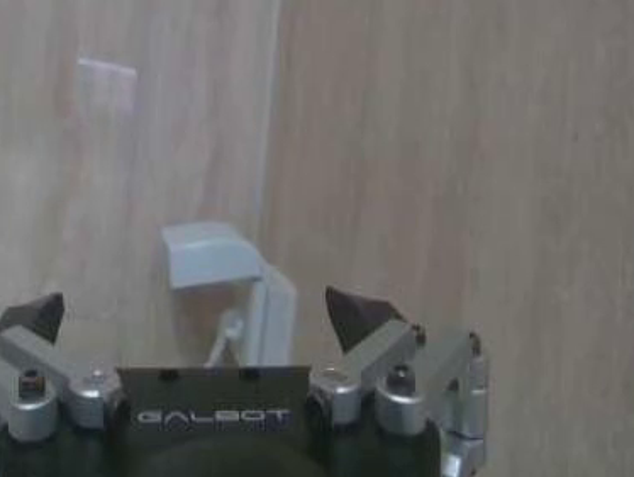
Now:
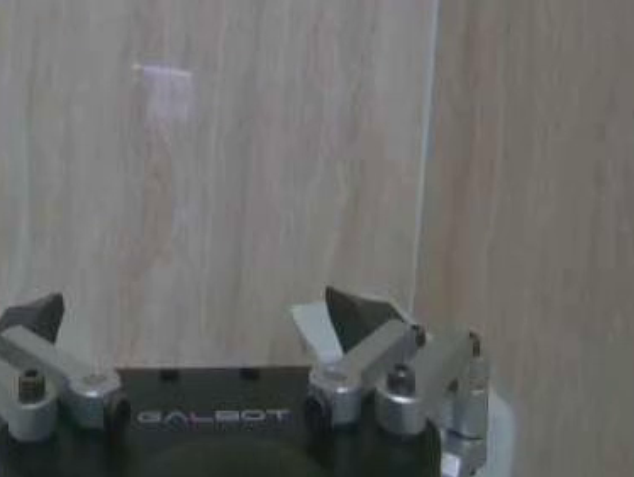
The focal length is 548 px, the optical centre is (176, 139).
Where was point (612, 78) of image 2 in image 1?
[361, 77]
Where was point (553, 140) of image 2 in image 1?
[336, 117]
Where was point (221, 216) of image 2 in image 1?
[118, 167]
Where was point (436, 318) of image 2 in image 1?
[271, 244]
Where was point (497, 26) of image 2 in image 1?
[317, 40]
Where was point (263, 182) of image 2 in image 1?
[149, 144]
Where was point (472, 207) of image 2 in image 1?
[298, 167]
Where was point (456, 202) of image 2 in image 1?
[287, 163]
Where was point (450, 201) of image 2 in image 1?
[282, 162]
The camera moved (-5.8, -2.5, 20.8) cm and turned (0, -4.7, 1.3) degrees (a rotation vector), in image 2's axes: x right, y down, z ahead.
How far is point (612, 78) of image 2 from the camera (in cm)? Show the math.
Same point in image 1: (361, 77)
Lens distortion: small, but non-square pixels can throw off triangulation
Depth ≈ 39.4 cm
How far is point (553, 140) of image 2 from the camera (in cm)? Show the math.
Same point in image 1: (336, 117)
Lens distortion: small
Corrected for the turn = (336, 117) rotated by (0, 4.7, -1.3) degrees = (386, 112)
Parallax in x = 386 − 553 = -167 px
Pixels from centre = 386 − 176 = 210 px
Depth = (focal length × move right − pixels from centre × move ahead) ÷ parallax = (548 × (-5.8) − 210 × 20.8) ÷ (-167) = (-3178.4 − 4368) ÷ (-167) = -7546.4 ÷ (-167) = 45.2 cm
